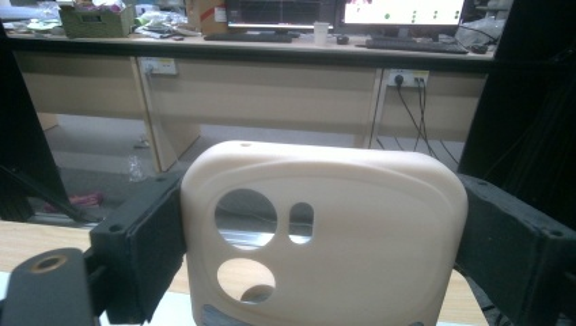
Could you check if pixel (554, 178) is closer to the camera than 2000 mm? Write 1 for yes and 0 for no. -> 1
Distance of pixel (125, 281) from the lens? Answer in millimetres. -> 66 mm
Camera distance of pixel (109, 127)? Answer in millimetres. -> 2341 mm
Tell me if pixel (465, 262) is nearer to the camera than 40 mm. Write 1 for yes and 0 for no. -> 0
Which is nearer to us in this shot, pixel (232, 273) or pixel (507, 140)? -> Pixel (232, 273)
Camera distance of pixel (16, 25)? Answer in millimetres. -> 1486 mm
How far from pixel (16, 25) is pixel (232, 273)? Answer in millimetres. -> 1915 mm
